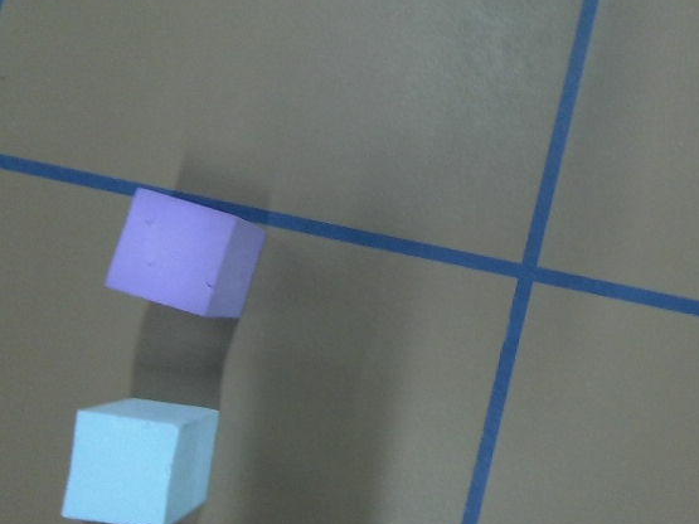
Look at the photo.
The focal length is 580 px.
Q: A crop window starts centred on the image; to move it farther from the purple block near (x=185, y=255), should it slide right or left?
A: right
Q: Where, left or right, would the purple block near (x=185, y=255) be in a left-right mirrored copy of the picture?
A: right
